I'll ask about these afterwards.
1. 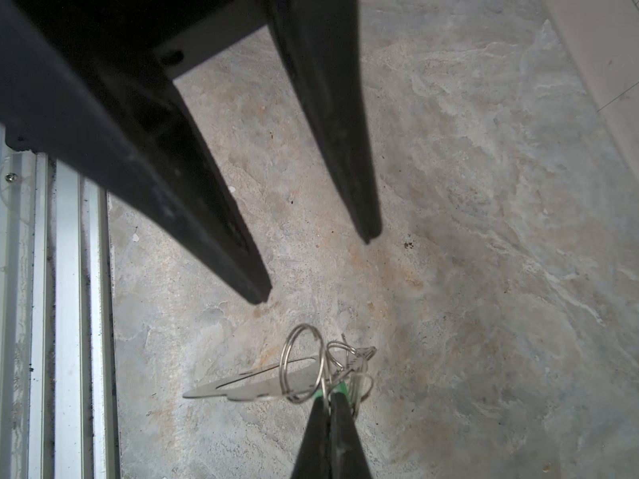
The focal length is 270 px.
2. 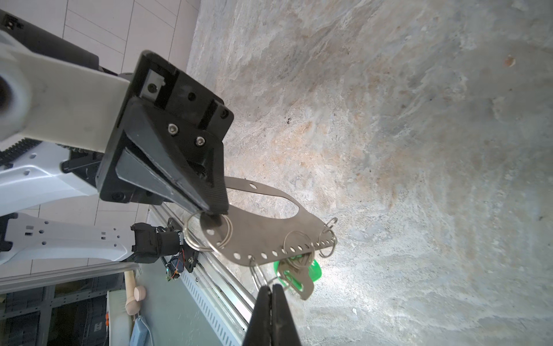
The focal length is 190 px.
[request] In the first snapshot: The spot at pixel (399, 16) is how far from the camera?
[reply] 44.2 centimetres
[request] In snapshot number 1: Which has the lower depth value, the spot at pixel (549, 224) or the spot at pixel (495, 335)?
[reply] the spot at pixel (495, 335)
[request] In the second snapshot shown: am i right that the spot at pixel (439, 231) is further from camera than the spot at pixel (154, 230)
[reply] no
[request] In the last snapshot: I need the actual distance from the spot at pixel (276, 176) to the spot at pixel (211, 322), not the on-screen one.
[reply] 35.2 centimetres
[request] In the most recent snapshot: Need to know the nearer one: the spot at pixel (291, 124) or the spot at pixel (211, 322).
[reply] the spot at pixel (291, 124)
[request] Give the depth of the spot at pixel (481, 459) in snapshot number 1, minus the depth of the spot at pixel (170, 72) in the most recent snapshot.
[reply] 12.2 centimetres
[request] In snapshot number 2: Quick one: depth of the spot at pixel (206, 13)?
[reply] 62.2 centimetres
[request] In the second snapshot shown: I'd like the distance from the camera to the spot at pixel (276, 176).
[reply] 37.1 centimetres
